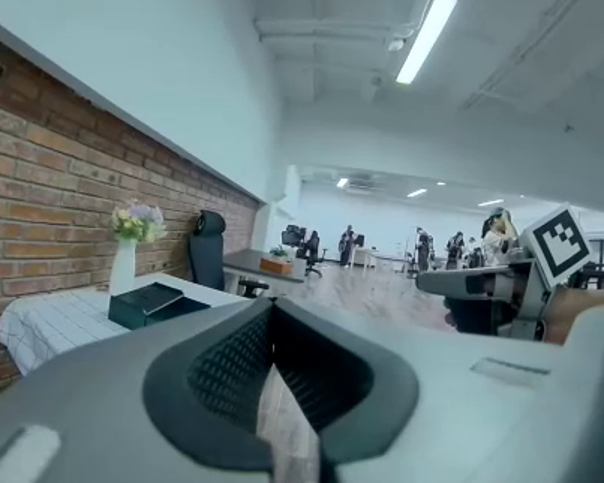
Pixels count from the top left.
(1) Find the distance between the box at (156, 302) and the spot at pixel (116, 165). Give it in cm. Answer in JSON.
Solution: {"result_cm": 56}
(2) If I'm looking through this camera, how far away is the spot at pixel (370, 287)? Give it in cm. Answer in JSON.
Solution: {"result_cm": 541}
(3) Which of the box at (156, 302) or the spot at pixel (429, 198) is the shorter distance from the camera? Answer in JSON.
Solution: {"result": "box at (156, 302)"}
